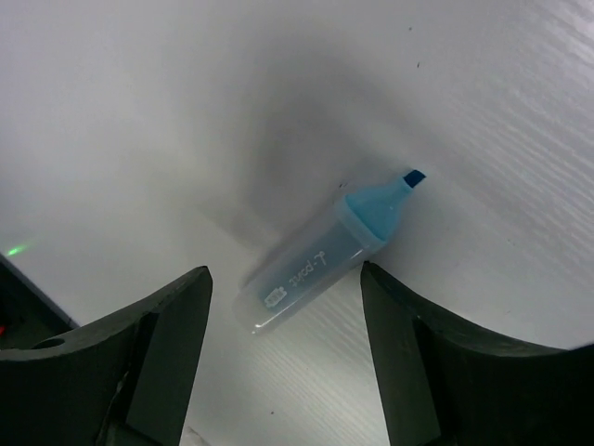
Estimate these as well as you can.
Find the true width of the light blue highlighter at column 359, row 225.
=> 2.5 centimeters
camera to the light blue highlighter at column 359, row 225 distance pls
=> 13.7 centimeters
